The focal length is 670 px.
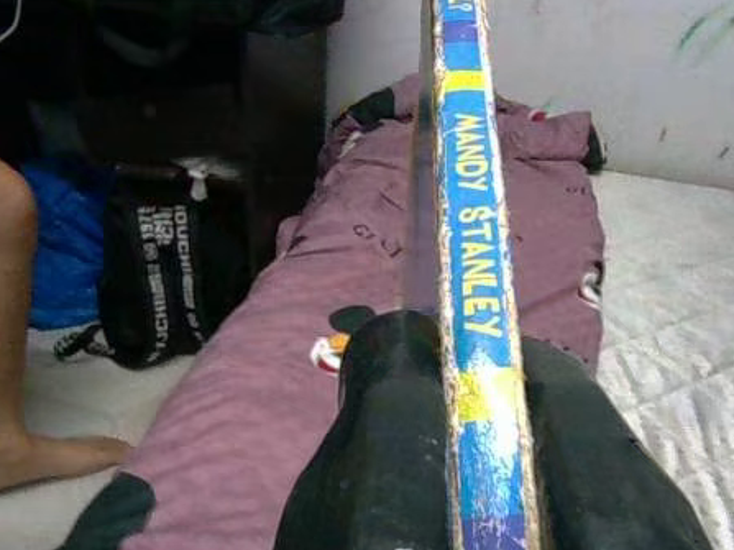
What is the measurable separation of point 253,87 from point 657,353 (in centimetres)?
72.9

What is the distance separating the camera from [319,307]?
80.1cm

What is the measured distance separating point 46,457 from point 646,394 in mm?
897

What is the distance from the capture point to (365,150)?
1.197 m

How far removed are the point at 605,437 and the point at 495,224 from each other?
0.099ft

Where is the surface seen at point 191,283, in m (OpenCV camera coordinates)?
(-0.319, 0.017, 1.256)

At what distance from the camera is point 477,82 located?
103 millimetres

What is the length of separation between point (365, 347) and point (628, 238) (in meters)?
1.043

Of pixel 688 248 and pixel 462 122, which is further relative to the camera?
pixel 688 248

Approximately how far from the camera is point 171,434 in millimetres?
613

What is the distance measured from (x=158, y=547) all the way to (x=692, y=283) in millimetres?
781

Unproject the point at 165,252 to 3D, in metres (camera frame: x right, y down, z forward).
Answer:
(-0.359, -0.040, 1.236)

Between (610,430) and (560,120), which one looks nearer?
(610,430)

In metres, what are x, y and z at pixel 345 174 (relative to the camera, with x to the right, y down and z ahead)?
(-0.033, -0.165, 1.124)

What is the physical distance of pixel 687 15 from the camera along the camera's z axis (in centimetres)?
117.1

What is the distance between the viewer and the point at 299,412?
25.01 inches

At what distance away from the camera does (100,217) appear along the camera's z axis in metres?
1.327

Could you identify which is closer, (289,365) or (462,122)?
(462,122)

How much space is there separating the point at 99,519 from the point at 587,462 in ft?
1.797

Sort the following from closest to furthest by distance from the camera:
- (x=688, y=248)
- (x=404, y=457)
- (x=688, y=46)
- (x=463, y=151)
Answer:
(x=404, y=457)
(x=463, y=151)
(x=688, y=248)
(x=688, y=46)

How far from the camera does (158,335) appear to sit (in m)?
1.284

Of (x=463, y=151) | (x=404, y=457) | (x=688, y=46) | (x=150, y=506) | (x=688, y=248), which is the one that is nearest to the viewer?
(x=404, y=457)

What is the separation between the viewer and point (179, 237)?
1.228 metres
